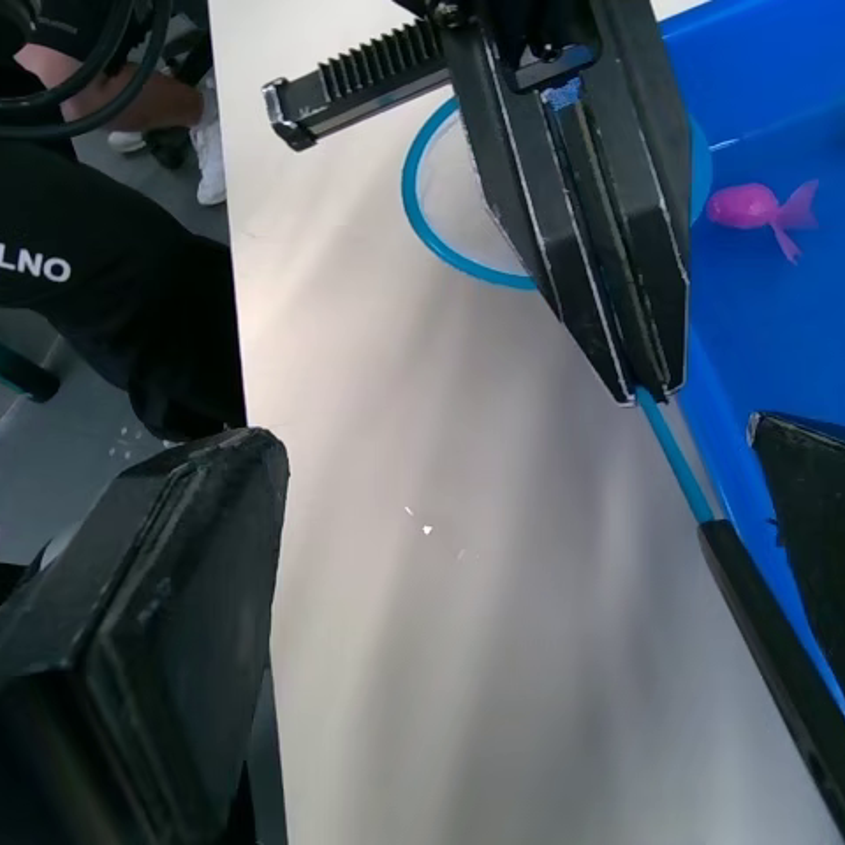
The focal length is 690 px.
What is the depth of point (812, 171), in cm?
24.2
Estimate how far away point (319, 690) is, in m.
0.23
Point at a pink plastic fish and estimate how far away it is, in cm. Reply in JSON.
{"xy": [749, 206], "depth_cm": 23.2}
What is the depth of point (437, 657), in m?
0.23
